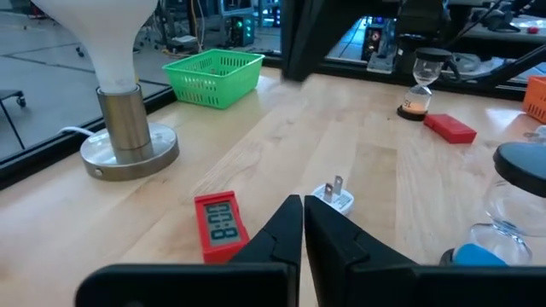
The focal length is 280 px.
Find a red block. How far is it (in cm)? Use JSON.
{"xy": [457, 133], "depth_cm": 35.5}
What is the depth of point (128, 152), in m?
0.285
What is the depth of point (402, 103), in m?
0.477
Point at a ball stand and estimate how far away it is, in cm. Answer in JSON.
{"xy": [131, 149], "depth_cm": 28.9}
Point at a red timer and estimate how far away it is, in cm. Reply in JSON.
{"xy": [223, 230], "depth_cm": 20.9}
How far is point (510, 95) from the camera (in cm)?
50.2
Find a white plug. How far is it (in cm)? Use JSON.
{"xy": [338, 199], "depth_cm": 20.6}
